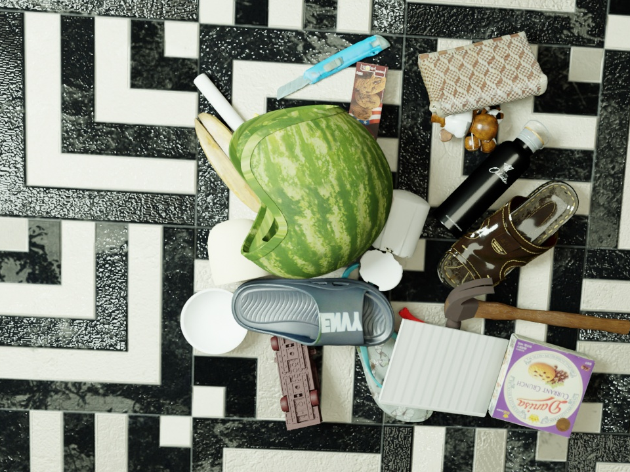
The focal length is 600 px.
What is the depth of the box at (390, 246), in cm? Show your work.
Endpoints: (416, 195), (373, 284)
Real size ≈ 16.3 cm
Apparent size = sqrt((416 - 373)^2 + (284 - 195)^2) = 99 px
Distance from the camera = focal length * real size / apparent size = 600 * 16.3 / 99 = 98.8 cm
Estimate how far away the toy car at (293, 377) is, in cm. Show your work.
Endpoints: (288, 339), (301, 428)
Real size ≈ 15.1 cm
Apparent size = sqrt((301 - 288)^2 + (428 - 339)^2) = 90 px
Distance from the camera = focal length * real size / apparent size = 600 * 15.1 / 90 = 100.7 cm
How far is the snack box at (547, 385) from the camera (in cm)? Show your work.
Endpoints: (499, 374), (582, 399)
Real size ≈ 15.1 cm
Apparent size = sqrt((582 - 499)^2 + (399 - 374)^2) = 87 px
Distance from the camera = focal length * real size / apparent size = 600 * 15.1 / 87 = 104.1 cm
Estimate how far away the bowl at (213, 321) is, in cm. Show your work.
Endpoints: (181, 330), (247, 330)
Real size ≈ 11.1 cm
Apparent size = 247 - 181 = 66 px
Distance from the camera = focal length * real size / apparent size = 600 * 11.1 / 66 = 100.9 cm
